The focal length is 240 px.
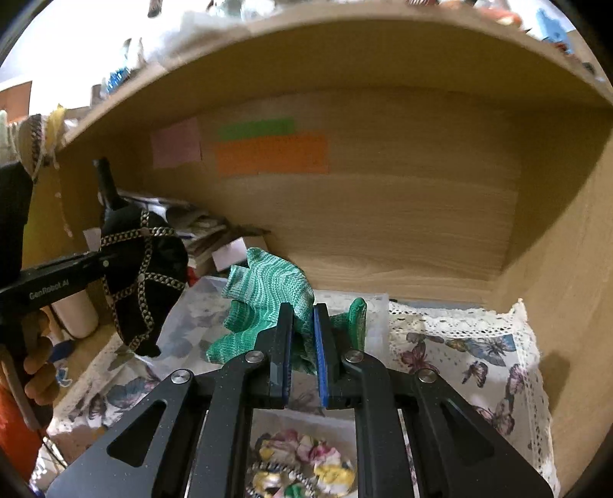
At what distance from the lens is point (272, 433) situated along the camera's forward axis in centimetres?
18.8

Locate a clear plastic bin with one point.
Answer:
[377, 307]

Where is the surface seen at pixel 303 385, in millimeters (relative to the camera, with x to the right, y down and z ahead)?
(3, 149, 240)

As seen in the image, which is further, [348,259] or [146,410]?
[348,259]

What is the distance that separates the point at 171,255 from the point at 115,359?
0.251 m

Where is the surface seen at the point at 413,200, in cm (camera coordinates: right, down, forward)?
(16.7, -8.1, 31.8)

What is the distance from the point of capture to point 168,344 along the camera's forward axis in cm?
29.4

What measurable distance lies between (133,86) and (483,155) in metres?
0.434

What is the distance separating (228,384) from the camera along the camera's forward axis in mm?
64

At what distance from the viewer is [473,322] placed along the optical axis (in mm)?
265

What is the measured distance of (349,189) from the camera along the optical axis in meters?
0.343

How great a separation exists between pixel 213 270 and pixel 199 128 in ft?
0.862

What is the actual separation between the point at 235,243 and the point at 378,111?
0.293 metres

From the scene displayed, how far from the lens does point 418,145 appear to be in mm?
278

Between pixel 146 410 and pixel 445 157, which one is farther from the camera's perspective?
pixel 445 157

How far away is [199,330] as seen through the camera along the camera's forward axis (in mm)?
327

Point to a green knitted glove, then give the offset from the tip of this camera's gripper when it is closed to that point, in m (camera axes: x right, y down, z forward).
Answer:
(268, 291), offset (-0.021, -0.013, 0.017)

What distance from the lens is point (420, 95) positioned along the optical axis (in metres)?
0.240

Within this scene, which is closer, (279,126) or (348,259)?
(279,126)
